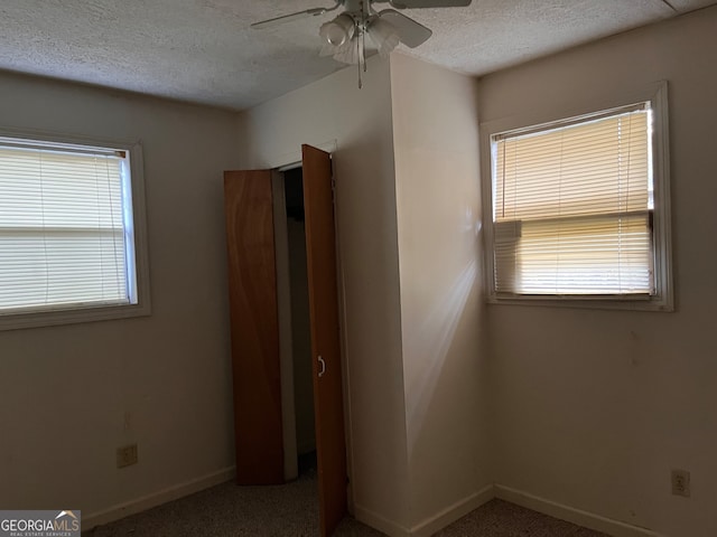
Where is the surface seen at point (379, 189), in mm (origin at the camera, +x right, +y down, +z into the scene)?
(109, -414, 2691)

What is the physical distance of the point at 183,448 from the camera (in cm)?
334

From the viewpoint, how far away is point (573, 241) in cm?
276

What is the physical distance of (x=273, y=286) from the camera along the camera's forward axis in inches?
134

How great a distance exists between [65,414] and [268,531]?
1.31 m

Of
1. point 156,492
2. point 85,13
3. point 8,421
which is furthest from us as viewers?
point 156,492

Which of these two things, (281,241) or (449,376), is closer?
(449,376)

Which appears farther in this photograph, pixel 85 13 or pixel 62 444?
pixel 62 444

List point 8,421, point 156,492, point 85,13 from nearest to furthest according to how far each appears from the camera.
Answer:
1. point 85,13
2. point 8,421
3. point 156,492

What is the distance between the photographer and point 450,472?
2861 mm

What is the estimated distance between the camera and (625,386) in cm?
259

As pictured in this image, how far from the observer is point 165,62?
2.63 meters

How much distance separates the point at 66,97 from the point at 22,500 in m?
2.22

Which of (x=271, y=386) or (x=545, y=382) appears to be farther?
(x=271, y=386)

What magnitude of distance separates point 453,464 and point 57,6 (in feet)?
9.41

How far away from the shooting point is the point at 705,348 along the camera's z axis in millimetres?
2346

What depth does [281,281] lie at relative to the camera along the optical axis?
11.3 ft

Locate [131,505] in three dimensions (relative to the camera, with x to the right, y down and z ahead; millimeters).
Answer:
(-1362, 1422, 3080)

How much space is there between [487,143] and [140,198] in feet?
7.04

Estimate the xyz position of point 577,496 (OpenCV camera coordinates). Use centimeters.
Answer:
(119, 123, 278)

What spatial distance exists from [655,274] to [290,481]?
8.36 feet

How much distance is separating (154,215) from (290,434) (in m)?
1.70

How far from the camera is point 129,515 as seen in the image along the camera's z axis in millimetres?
3061
